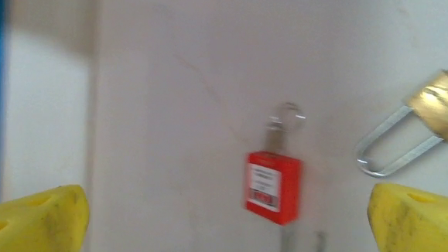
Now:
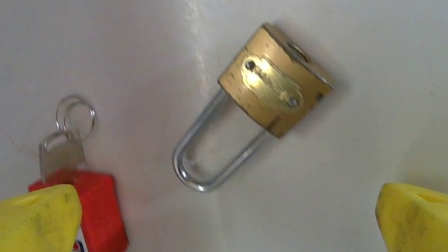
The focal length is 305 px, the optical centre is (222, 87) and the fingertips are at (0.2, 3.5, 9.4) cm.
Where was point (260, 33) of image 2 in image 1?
[441, 74]
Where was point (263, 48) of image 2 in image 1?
[443, 83]
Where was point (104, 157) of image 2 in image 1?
[299, 147]
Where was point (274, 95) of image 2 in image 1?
out of view
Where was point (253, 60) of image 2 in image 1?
[434, 90]
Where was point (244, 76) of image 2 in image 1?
[426, 99]
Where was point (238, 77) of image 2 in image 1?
[420, 99]
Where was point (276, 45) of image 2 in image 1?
out of view
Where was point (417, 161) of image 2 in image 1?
out of view
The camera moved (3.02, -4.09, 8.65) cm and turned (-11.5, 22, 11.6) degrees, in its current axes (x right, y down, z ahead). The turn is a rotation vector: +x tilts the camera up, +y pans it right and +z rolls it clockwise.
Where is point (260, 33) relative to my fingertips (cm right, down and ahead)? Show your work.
Same point in image 1: (441, 74)
Lens distortion: small
Corrected for the turn = (441, 74) rotated by (11.5, -22, -11.6) degrees = (290, -9)
Parallax in y = -9 − 33 = -42 px
Pixels from centre = -9 − 87 = -96 px
Depth = (focal length × move down − pixels from centre × move ahead) / parallax = (305 × (-4.09) − (-96) × 8.65) / (-42) = (-1247.45 − (-830.4)) / (-42) = -417.05 / (-42) = 9.9 cm
Right of the camera = (x − centre x) × depth / focal length = (260 − 222) × 9.9 / 305 = 1.2 cm
Down from the camera = (y − centre y) × depth / focal length = (33 − 87) × 9.9 / 305 = -1.8 cm
Offset = (right, down, depth) − fingertips = (1.2, -1.8, 9.9) − (0.2, 3.5, 9.4) = (1.0, -5.3, 0.5) cm
Is that point where the fingertips would close? no
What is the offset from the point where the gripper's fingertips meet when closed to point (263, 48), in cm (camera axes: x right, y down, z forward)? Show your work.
Same point in image 1: (443, 83)
Lens distortion: small
Corrected for the turn = (443, 83) rotated by (11.5, -22, -11.6) degrees = (292, -2)
Parallax in y = -2 − 48 = -50 px
Pixels from centre = -2 − 87 = -89 px
Depth = (focal length × move down − pixels from centre × move ahead) / parallax = (305 × (-4.09) − (-89) × 8.65) / (-50) = (-1247.45 − (-769.85)) / (-50) = -477.6 / (-50) = 9.6 cm
Right of the camera = (x − centre x) × depth / focal length = (263 − 222) × 9.6 / 305 = 1.3 cm
Down from the camera = (y − centre y) × depth / focal length = (48 − 87) × 9.6 / 305 = -1.2 cm
Offset = (right, down, depth) − fingertips = (1.3, -1.2, 9.6) − (0.2, 3.5, 9.4) = (1.1, -4.7, 0.2) cm
Is that point where the fingertips would close? no
